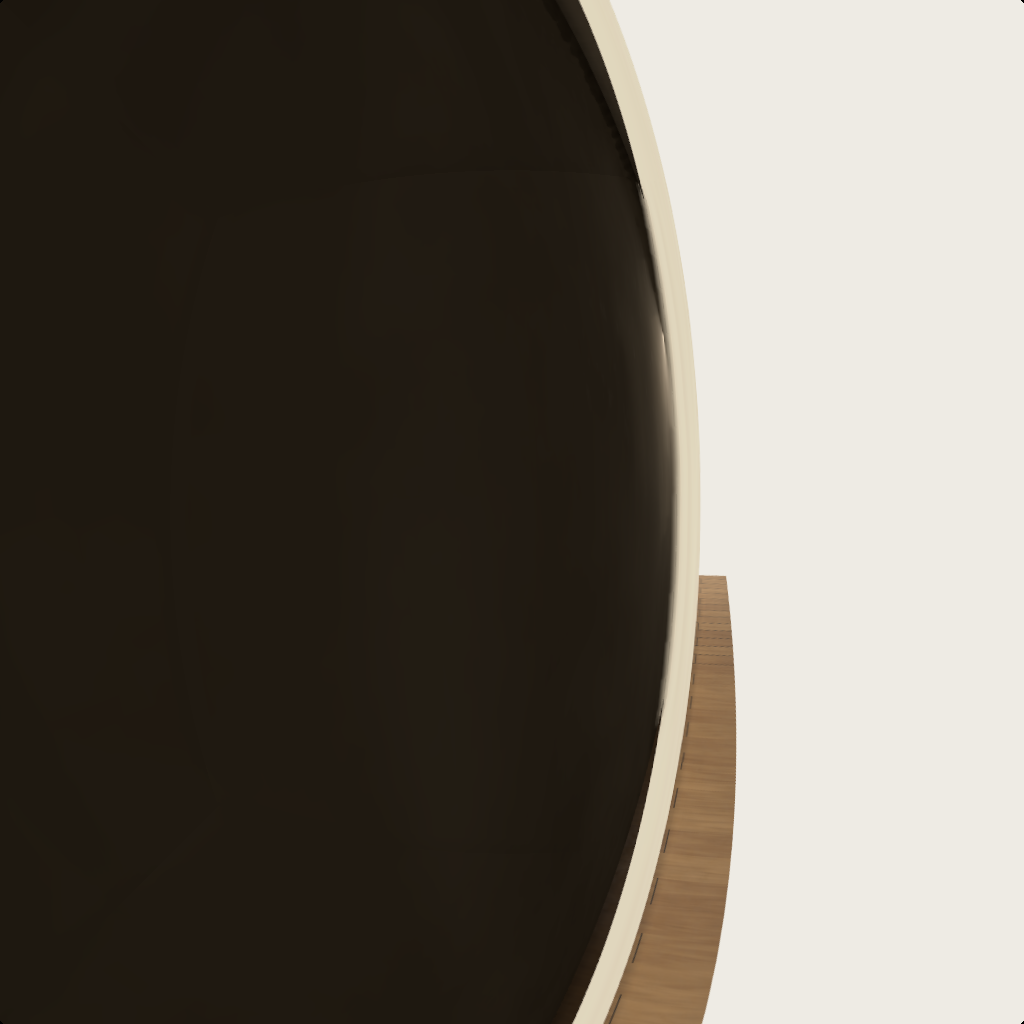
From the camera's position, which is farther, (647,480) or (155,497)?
(647,480)

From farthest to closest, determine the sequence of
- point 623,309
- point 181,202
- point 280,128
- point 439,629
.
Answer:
point 623,309
point 439,629
point 280,128
point 181,202

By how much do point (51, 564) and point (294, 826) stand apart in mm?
162

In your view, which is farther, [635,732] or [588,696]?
[635,732]

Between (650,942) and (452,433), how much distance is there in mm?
1821

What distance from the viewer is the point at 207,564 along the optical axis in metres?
0.136

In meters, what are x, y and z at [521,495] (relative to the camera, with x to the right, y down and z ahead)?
(0.009, -0.015, 0.402)

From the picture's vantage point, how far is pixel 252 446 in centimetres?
15.4

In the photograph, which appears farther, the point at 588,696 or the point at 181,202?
the point at 588,696

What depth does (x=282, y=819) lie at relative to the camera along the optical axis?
5.91 inches

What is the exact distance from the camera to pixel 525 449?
410 mm

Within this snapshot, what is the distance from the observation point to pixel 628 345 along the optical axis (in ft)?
3.293

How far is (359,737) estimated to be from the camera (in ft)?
0.674

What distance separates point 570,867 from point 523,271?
96.8 cm

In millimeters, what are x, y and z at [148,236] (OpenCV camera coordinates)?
(-133, -100, 96)

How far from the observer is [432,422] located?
272mm

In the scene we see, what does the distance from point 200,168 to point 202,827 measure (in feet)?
0.886

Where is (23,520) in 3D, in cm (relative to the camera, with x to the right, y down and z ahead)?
(-14.5, 0.3, 7.0)

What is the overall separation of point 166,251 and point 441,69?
0.336 meters

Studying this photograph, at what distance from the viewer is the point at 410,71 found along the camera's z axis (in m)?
0.207

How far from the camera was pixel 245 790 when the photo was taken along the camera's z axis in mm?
136

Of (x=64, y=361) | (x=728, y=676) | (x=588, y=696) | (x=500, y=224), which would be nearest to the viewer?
(x=64, y=361)

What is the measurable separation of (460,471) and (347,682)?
0.163m
